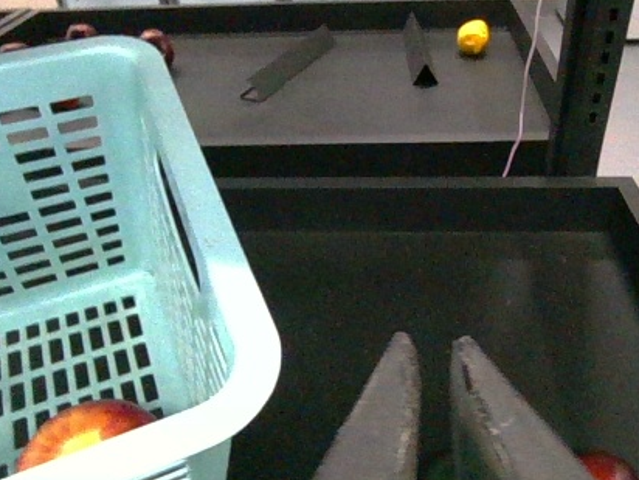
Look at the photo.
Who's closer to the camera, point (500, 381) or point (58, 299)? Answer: point (500, 381)
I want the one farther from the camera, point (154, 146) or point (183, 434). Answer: point (154, 146)
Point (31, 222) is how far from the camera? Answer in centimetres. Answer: about 44.6 cm
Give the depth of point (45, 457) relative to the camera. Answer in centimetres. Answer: about 34.4 cm
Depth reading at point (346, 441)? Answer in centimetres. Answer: about 7.2 cm
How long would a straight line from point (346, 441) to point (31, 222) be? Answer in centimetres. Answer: about 42.6 cm
